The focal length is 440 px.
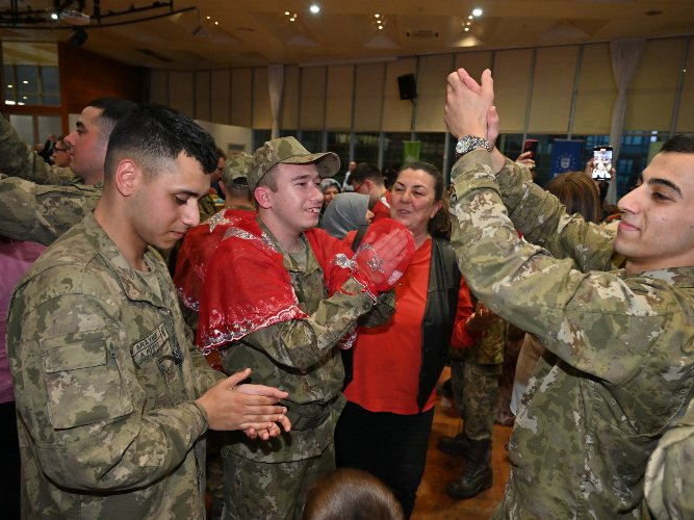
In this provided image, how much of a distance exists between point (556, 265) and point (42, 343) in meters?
1.13

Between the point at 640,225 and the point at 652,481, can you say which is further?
the point at 640,225

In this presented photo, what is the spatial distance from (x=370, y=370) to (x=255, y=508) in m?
0.77

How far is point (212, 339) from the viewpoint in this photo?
1518 mm

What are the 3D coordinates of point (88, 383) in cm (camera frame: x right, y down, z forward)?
(-55, 26, 94)

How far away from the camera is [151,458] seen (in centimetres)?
102

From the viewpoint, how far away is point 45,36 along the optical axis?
10.7 m

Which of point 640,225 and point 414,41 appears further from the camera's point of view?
point 414,41

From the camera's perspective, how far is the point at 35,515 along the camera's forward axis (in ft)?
3.78

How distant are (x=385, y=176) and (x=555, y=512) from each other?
7761 millimetres

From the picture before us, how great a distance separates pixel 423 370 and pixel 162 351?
50.5 inches

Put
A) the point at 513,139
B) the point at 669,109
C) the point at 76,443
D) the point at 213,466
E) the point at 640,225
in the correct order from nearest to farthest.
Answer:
the point at 76,443, the point at 640,225, the point at 213,466, the point at 669,109, the point at 513,139

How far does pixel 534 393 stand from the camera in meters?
1.29

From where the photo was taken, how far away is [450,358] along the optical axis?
3.20m

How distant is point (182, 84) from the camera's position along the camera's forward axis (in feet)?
47.4

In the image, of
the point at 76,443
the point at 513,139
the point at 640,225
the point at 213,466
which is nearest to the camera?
the point at 76,443

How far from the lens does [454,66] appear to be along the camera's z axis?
1054cm

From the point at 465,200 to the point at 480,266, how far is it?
174 millimetres

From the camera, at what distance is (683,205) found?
41.0 inches

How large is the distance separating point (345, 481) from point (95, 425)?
63 cm

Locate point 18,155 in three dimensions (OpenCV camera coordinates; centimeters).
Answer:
(-155, -49, 210)

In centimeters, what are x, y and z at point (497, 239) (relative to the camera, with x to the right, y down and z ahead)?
(34, -5, 100)
